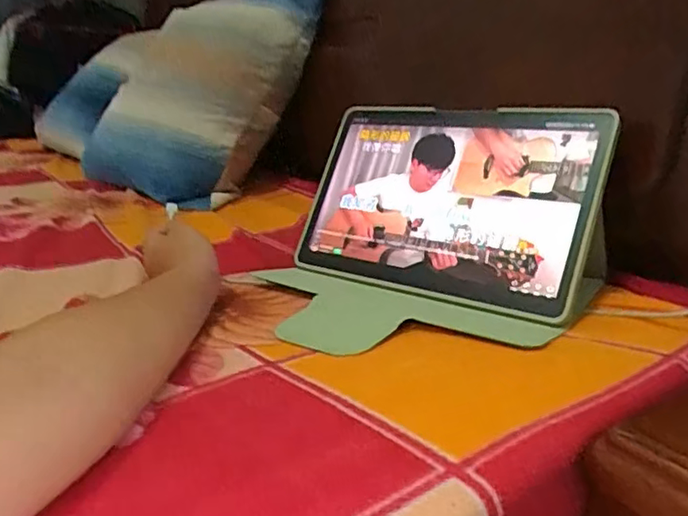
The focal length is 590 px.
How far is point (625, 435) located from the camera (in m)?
0.306

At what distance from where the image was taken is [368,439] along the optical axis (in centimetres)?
32.6

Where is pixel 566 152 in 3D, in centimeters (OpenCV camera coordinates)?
(19.8, -9.4, 52.4)

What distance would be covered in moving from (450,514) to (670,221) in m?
0.422

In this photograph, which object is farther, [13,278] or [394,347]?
[13,278]

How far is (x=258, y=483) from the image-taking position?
0.967 ft

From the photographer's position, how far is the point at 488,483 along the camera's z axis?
0.964 feet

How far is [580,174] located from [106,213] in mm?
700

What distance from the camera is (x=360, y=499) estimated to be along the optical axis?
28.0 centimetres

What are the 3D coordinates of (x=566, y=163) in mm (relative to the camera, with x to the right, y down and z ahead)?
(196, -83, 522)

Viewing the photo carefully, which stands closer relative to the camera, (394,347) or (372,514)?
(372,514)

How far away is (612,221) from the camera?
0.586 meters

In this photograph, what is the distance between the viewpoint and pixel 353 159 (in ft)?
2.162

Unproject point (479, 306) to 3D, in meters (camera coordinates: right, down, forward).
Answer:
(0.120, 0.043, 0.524)

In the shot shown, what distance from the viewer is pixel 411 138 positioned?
625mm

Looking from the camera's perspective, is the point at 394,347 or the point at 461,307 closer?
the point at 394,347

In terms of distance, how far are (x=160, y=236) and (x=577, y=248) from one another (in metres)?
0.377

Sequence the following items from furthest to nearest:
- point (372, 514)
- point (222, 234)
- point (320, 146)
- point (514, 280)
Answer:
point (320, 146)
point (222, 234)
point (514, 280)
point (372, 514)

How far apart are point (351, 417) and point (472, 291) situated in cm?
22.9

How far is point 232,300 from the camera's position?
0.545 m

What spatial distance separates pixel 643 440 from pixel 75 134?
1.289 m

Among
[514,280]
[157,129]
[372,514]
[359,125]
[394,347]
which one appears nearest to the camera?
[372,514]

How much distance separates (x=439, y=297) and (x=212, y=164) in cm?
55.8
